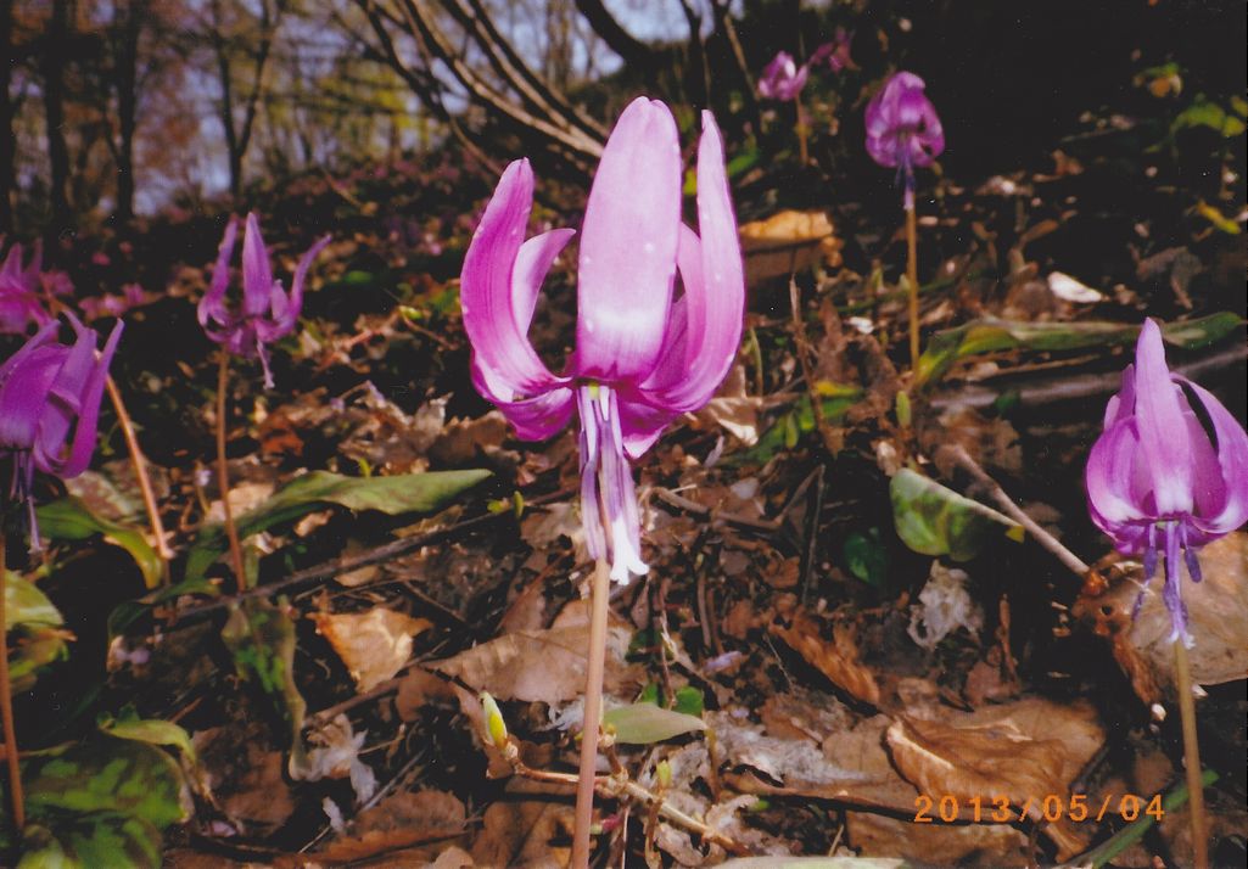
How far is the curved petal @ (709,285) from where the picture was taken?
Somewhere near 11.9 centimetres.
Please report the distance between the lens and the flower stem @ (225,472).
That's 28.0 centimetres.
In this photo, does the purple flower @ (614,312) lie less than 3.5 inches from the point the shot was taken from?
no
